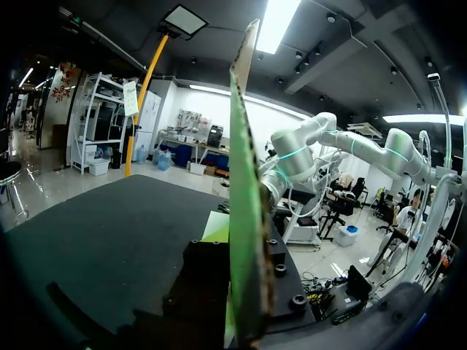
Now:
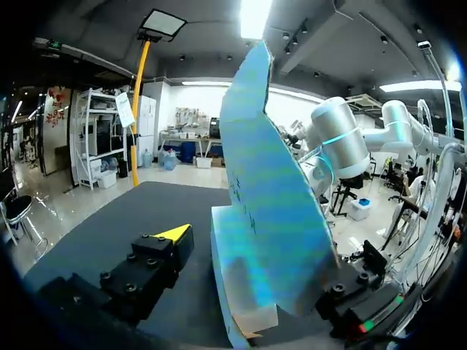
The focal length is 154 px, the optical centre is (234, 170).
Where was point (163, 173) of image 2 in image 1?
[155, 172]
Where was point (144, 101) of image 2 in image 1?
[150, 97]
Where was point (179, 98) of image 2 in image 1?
[183, 100]
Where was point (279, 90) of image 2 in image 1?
[281, 108]
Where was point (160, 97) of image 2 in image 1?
[165, 96]
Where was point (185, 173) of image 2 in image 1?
[177, 176]
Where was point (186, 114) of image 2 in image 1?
[188, 117]
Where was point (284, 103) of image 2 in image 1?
[284, 122]
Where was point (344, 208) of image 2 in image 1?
[331, 233]
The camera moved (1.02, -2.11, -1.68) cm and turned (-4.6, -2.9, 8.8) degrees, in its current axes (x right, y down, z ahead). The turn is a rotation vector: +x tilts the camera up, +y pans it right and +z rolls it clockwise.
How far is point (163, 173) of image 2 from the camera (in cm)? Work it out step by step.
In image 1: (155, 172)
Lens distortion: too large to triangulate
Depth by eye ≈ 332.7 cm
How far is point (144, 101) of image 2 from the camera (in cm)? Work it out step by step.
In image 1: (150, 97)
Lens distortion: too large to triangulate
Depth by eye ≈ 332.0 cm
